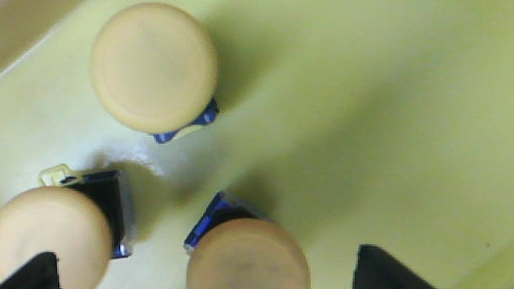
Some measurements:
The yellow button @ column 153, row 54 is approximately 4cm in width.
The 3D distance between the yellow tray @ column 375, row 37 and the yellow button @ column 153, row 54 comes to 12cm.
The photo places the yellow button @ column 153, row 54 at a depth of 15cm.
